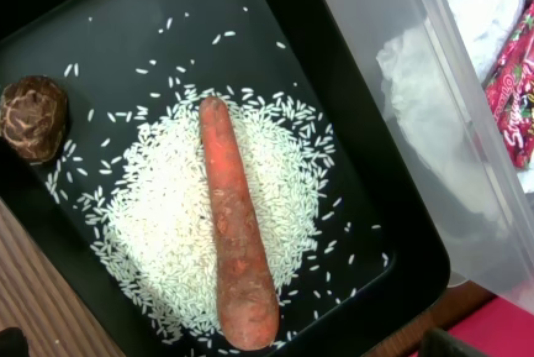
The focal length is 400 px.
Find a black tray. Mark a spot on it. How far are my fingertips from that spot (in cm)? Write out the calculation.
Where the fingertips would meet: at (222, 349), depth ≈ 9.5 cm
Black tray: at (10, 31), depth ≈ 20.8 cm
Ahead = object depth - fingertip depth = 20.8 - 9.5 = 11.3 cm
Right of the fingertips ≈ -11.2 cm
Down from the fingertips ≈ -12.6 cm
Distance = sqrt(ahead^2 + right^2 + down^2) = sqrt(11.3^2 + (-11.2)^2 + (-12.6)^2) = 20.3 cm
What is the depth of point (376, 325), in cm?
25.3
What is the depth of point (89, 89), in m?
0.22
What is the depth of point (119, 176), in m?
0.23
